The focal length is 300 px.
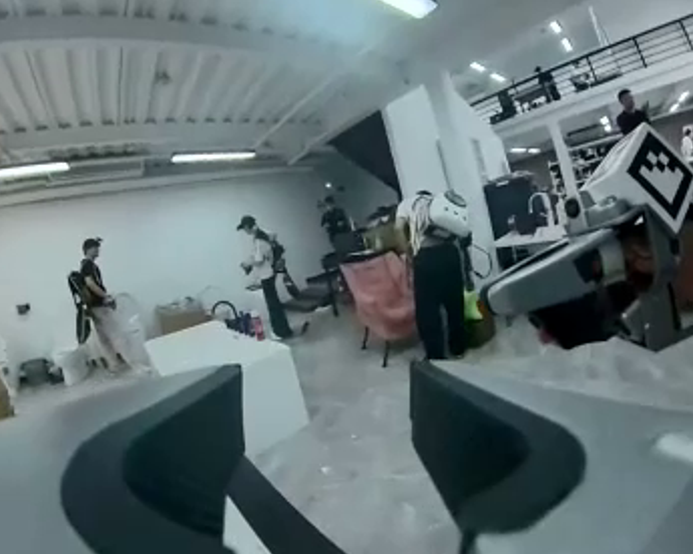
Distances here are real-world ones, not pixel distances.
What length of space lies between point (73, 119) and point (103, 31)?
62.91 inches

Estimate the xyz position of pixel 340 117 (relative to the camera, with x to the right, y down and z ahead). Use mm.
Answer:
(-61, -2176, 3761)

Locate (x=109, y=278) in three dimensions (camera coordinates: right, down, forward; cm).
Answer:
(-335.4, 14.1, 364.2)

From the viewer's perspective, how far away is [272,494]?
21.17 inches

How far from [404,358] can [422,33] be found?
3.082 m

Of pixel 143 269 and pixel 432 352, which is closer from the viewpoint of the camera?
pixel 432 352

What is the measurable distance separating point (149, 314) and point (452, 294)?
13.375 ft

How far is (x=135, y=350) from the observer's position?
3247mm

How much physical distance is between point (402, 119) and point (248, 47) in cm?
237.3

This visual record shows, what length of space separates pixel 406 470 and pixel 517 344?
58.73 inches

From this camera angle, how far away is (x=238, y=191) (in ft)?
15.536

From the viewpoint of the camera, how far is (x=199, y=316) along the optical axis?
4064mm

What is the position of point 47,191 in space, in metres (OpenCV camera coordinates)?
(-3.967, -0.950, 2.837)

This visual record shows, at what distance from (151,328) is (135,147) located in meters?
2.602

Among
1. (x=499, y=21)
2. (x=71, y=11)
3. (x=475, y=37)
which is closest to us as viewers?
(x=71, y=11)

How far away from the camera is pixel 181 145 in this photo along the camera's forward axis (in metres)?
3.382

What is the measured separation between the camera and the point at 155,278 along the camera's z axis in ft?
13.280

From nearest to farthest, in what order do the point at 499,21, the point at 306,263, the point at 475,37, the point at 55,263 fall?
1. the point at 499,21
2. the point at 475,37
3. the point at 55,263
4. the point at 306,263

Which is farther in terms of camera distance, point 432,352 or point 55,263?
point 55,263

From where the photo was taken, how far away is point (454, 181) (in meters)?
2.986

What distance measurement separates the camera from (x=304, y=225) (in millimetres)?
5582

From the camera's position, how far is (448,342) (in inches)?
96.13

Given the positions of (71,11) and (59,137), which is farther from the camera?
(59,137)
